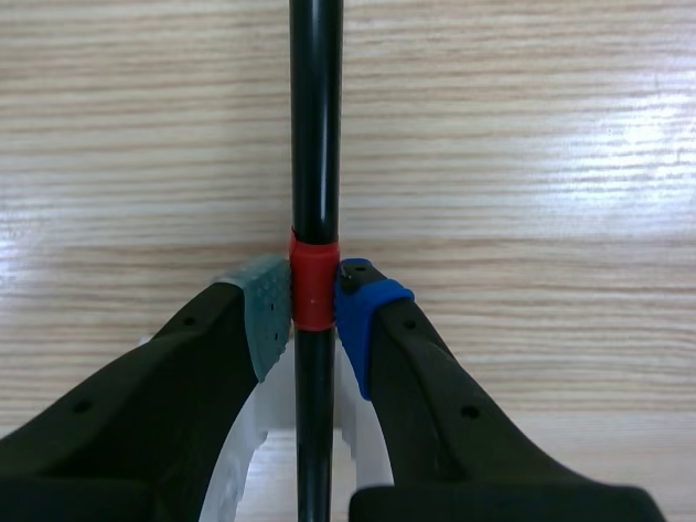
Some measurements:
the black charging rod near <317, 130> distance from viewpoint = 96 mm
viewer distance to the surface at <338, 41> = 92 mm
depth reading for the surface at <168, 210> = 141 mm
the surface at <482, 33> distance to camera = 116 mm
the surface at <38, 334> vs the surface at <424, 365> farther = The surface at <38, 334>
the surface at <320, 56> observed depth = 90 mm
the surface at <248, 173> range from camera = 135 mm
